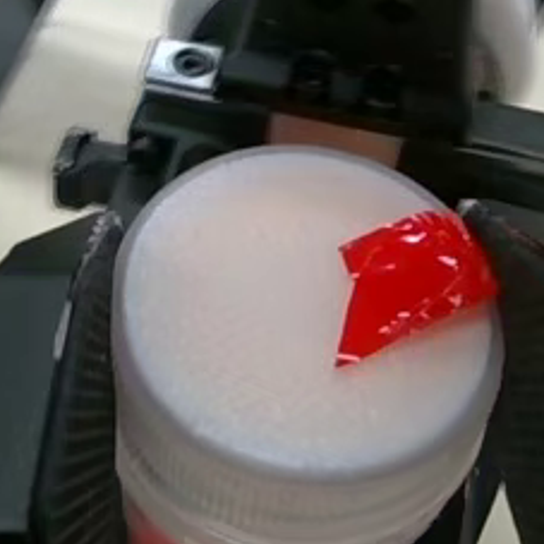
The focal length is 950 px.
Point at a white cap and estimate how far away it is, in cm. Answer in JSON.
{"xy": [295, 468], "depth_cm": 7.9}
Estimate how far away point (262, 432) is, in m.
0.080
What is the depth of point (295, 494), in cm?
8.0
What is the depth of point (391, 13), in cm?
13.4
